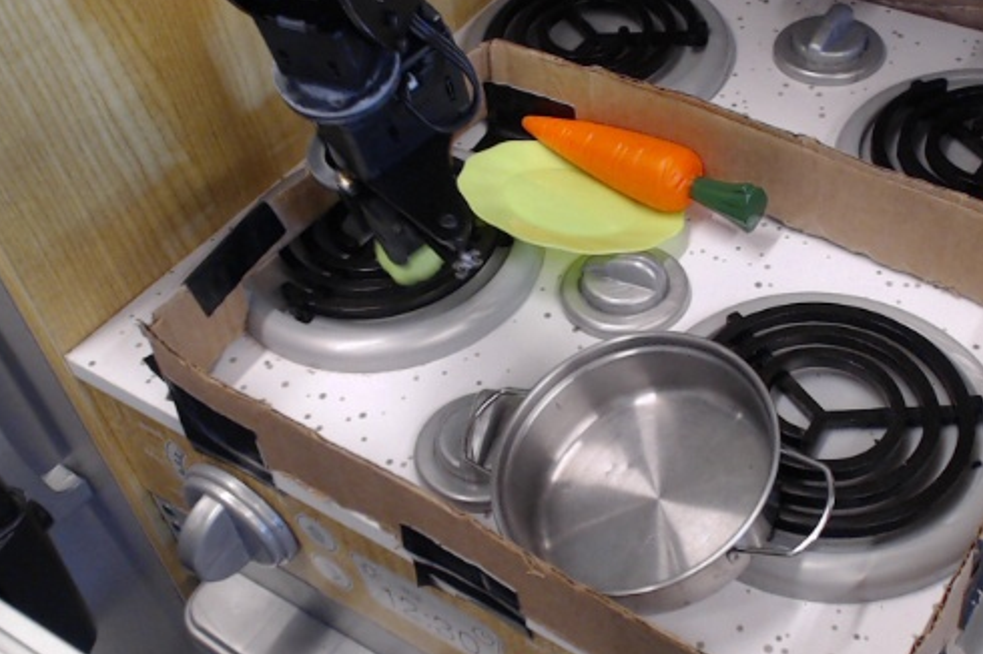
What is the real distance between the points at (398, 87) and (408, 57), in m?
0.011
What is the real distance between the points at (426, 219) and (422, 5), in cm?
7.1
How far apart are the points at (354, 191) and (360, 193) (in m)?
0.004
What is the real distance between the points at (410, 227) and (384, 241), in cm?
1.4
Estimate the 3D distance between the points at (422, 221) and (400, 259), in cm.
3.3
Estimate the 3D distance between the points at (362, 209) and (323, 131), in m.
0.067
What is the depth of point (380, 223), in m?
0.420
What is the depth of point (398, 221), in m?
0.419
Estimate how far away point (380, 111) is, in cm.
37.2
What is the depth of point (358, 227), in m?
0.468
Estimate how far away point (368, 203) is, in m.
0.462
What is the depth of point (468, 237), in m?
0.398
